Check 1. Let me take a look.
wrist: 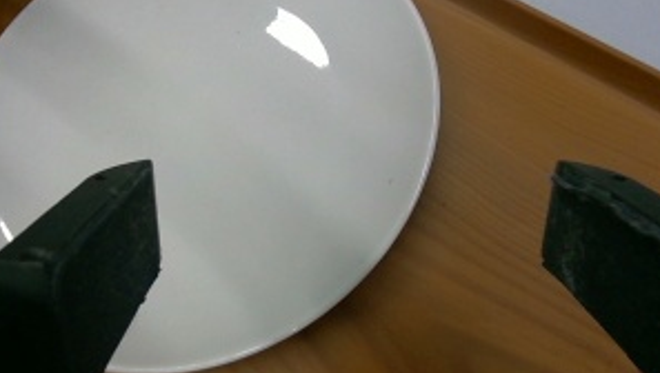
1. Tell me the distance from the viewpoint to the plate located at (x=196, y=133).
7.9 inches
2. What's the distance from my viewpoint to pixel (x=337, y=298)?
6.1 inches
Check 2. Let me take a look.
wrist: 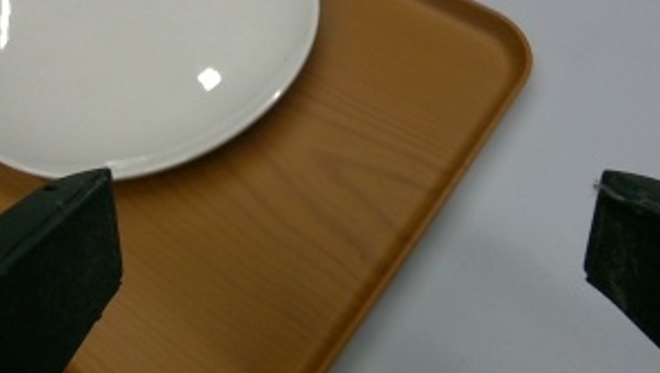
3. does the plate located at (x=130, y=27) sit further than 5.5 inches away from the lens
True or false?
true
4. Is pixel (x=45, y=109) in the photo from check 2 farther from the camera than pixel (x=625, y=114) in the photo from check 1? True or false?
true
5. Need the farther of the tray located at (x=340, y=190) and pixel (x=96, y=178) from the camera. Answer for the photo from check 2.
the tray located at (x=340, y=190)
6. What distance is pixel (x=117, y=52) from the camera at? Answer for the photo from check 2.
10.2 inches
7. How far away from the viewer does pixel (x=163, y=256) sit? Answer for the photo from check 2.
8.5 inches
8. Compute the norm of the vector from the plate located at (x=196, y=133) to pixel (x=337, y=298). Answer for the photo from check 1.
3.7 inches
